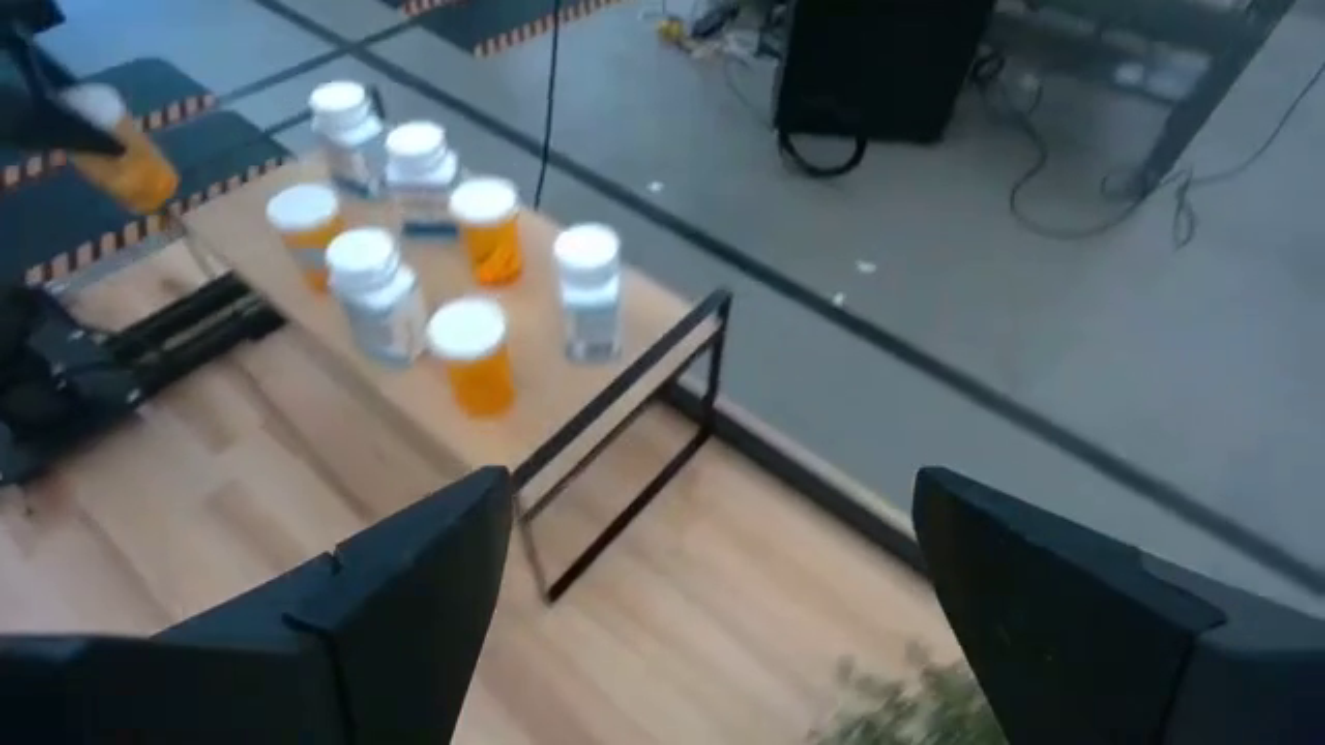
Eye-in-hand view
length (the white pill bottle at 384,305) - 9.2 centimeters
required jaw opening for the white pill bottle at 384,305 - 4.8 centimeters
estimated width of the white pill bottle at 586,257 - 3.6 centimeters
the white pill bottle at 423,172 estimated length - 8.8 centimeters
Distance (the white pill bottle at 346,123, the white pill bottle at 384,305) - 19.5 centimeters
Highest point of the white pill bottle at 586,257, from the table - 23.1 centimeters
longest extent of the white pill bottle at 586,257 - 9.3 centimeters
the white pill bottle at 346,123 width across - 4.9 centimeters
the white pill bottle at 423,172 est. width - 5.1 centimeters
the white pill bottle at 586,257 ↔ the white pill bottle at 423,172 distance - 16.6 centimeters
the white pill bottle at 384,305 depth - 41.0 centimeters
